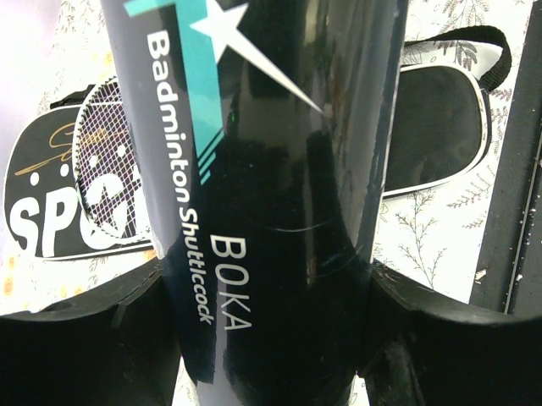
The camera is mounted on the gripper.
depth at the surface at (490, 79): 0.244 m
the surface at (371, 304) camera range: 0.098 m
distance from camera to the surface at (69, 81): 0.547 m
